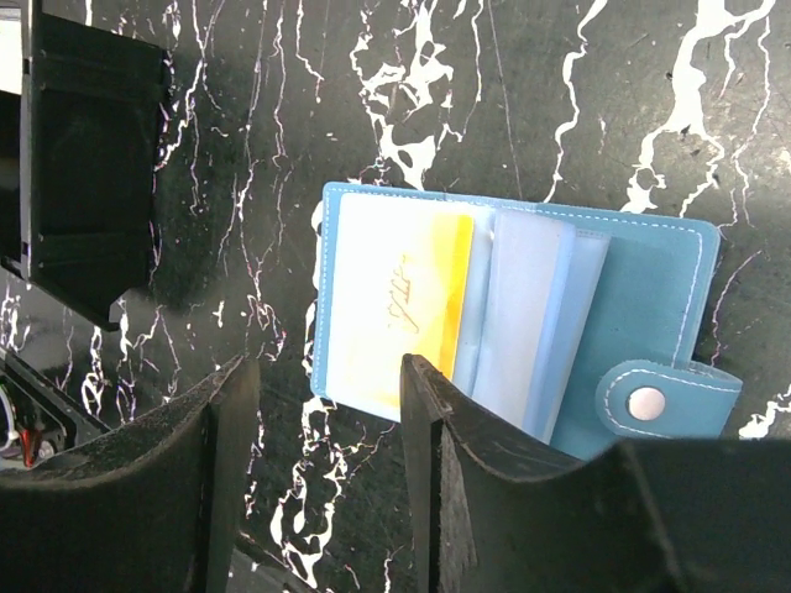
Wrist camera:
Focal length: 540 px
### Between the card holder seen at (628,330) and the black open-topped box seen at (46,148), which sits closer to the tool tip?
The card holder.

